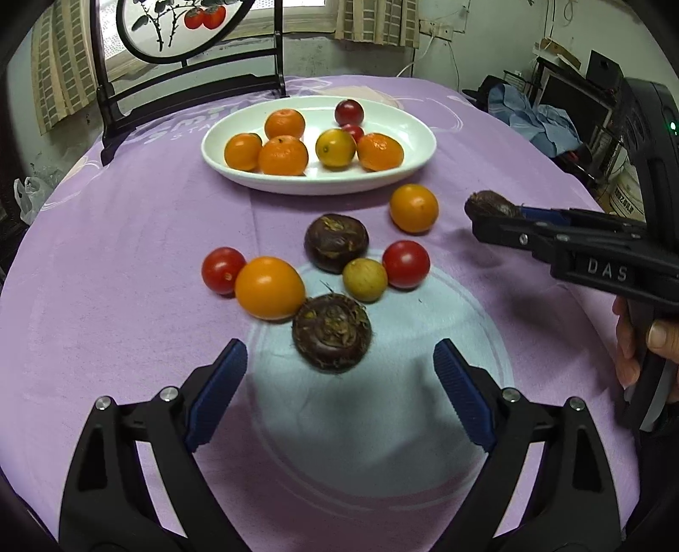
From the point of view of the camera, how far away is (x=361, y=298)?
0.152m

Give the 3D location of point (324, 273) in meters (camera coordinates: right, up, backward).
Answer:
(-0.010, -0.003, -0.169)

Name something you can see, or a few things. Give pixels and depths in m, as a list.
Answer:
- dark wooden chair (187, 89): 0.327 m
- small yellow-green fruit (365, 279): 0.146 m
- white oval plate (420, 128): 0.269 m
- chestnut (488, 203): 0.144 m

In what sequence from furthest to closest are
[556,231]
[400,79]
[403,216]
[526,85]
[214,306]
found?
[526,85] > [400,79] > [403,216] > [214,306] > [556,231]

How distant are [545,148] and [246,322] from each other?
1.095 meters

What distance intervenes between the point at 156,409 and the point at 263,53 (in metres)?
0.496

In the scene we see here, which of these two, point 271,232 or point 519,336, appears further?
point 271,232

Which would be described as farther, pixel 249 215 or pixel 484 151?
pixel 484 151

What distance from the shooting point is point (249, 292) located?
12.8 centimetres

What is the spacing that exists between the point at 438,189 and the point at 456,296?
4.93 inches

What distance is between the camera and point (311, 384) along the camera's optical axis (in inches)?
4.95

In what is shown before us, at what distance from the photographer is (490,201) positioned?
0.144 metres

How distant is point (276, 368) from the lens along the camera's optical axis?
0.425 ft

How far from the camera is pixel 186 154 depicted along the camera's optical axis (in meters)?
0.259

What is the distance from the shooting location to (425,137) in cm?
25.7

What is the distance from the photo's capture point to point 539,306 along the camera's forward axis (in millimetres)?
158

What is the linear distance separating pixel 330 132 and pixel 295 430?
228 millimetres

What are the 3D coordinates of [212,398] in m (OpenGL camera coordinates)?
(-0.044, -0.045, -0.075)
